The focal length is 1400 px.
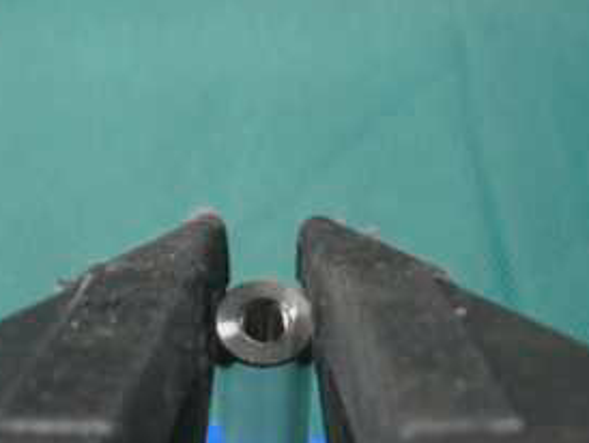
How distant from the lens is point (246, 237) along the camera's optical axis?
30.7cm

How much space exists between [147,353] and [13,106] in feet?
0.739

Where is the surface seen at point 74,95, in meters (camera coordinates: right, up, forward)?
(-0.051, 0.029, 0.325)

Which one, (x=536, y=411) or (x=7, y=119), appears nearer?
(x=536, y=411)

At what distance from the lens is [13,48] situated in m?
0.331

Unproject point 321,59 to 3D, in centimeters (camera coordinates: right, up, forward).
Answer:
(0.7, 4.0, 34.0)

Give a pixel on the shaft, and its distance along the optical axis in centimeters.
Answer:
(263,401), 14.3 centimeters

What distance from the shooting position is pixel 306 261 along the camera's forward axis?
0.143 metres

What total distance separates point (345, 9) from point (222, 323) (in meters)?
0.223

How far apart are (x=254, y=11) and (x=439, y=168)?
0.063 m

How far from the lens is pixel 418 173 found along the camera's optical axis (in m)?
0.323

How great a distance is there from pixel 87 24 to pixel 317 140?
64mm

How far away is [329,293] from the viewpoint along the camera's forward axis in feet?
0.420

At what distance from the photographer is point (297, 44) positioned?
342 millimetres

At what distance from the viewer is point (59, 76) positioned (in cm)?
32.7

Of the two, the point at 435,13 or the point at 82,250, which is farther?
the point at 435,13

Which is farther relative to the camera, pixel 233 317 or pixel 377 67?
pixel 377 67

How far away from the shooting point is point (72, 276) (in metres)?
0.295
